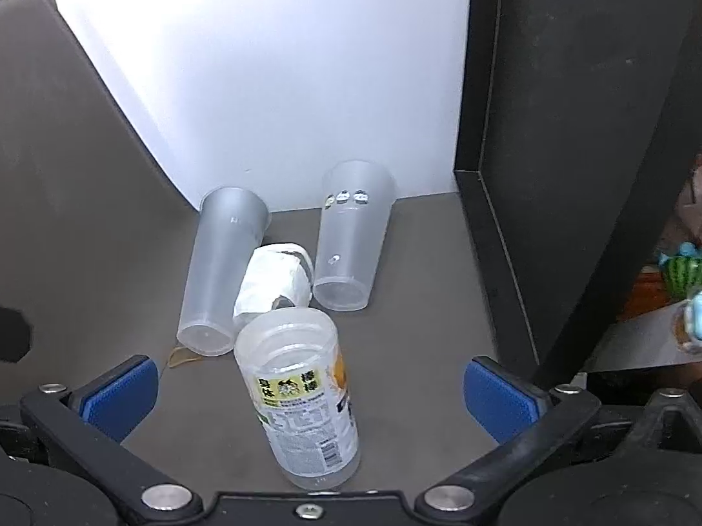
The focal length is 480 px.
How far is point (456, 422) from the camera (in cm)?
34.3
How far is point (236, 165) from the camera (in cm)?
64.1
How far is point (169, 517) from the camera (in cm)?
5.2
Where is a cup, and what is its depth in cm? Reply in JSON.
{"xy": [358, 189], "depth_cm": 49.1}
